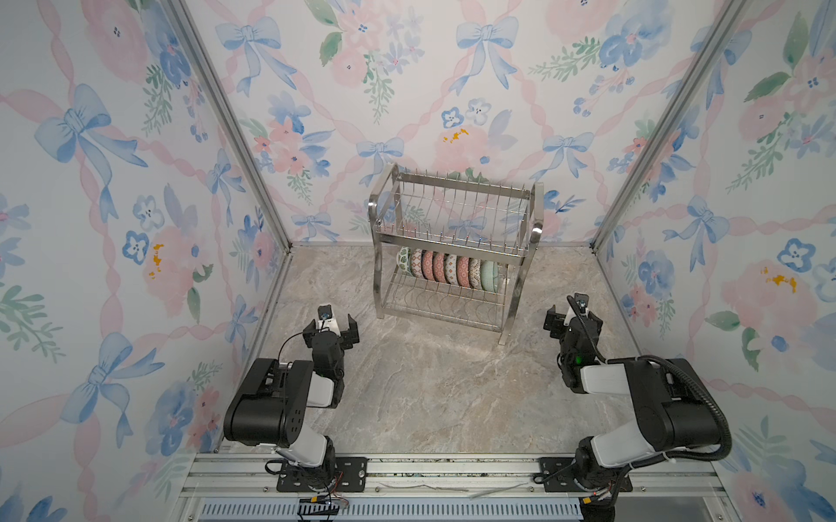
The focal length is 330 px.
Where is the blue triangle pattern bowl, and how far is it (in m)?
(417, 266), 1.026 m
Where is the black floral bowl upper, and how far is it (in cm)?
(462, 267), 100.1 cm
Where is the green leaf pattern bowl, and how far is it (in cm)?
(403, 259), 102.6 cm
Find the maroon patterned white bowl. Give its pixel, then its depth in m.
(475, 263), 1.007 m
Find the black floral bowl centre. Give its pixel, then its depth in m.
(427, 259), 1.021 m
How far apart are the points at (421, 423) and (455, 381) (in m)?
0.146
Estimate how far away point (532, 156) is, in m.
1.002
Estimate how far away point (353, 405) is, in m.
0.858
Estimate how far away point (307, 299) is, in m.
1.075
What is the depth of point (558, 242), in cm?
127.4
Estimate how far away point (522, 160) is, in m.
1.015
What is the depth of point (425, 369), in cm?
92.3
